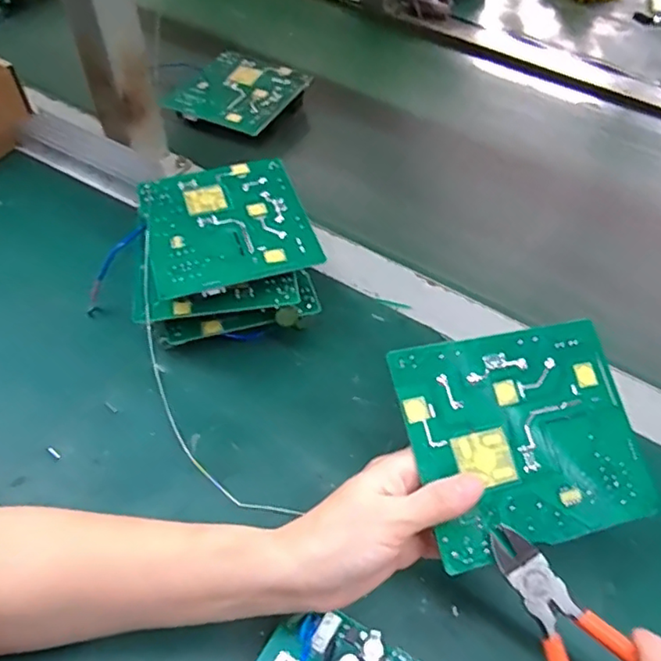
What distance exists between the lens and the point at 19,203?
553mm

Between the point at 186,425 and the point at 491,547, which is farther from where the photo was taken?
the point at 186,425

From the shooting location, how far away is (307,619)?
0.297 m

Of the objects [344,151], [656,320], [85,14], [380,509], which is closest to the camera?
[380,509]

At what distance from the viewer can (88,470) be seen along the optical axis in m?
0.393

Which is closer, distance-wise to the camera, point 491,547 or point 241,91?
point 491,547

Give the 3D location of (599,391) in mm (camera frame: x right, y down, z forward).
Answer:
(153, 35, 326)

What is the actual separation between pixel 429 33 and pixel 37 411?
68.4cm

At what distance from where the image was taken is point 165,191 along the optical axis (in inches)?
18.12

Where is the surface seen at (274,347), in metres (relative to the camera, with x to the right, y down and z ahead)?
(-0.043, 0.014, 0.458)

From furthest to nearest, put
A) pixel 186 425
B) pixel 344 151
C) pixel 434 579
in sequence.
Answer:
pixel 344 151 > pixel 186 425 > pixel 434 579

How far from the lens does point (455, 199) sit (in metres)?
0.655

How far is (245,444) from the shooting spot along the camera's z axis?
404mm

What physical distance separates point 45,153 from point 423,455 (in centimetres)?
46.6

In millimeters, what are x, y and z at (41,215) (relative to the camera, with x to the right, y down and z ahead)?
(-255, -101, 538)

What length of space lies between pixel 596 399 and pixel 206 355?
27.7 cm

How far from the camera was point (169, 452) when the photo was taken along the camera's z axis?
398 mm

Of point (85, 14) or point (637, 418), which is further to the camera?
point (85, 14)

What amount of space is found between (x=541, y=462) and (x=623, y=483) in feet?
0.162

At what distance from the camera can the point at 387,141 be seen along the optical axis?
679mm

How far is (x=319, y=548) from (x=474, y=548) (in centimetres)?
7.9

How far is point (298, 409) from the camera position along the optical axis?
0.422 meters

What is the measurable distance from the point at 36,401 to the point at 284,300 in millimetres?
188
